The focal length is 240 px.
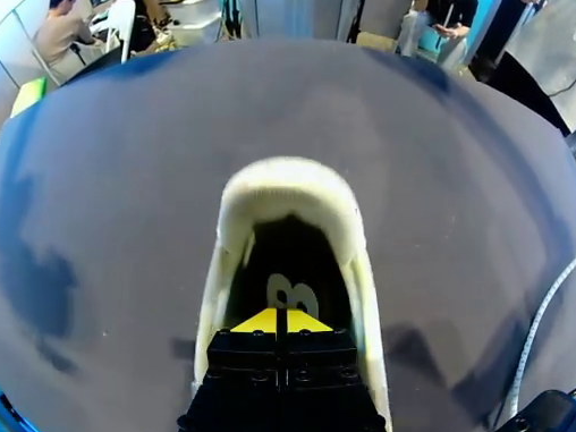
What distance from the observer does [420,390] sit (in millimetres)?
138

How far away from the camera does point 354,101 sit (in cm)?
23.8

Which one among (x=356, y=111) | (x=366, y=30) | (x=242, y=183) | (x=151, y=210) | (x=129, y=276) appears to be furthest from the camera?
(x=366, y=30)

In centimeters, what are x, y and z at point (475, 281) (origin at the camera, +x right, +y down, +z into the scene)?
(17.9, 6.3, 17.0)

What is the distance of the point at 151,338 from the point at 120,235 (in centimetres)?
9.6

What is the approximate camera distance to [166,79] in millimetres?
253

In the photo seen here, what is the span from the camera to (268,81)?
0.247 meters

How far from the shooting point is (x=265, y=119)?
8.83 inches

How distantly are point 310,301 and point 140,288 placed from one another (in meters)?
0.142

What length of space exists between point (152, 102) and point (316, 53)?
0.224m

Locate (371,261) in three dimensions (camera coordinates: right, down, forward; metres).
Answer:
(0.065, 0.036, 0.178)

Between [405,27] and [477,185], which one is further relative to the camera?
[405,27]

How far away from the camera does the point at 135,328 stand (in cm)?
15.3

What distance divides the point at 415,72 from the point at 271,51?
21.2cm

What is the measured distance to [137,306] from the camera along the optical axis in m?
0.160

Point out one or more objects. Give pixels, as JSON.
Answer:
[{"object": "dark insole", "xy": [287, 268]}]

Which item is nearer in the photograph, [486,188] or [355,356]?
[355,356]

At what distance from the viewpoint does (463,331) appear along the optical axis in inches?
6.08
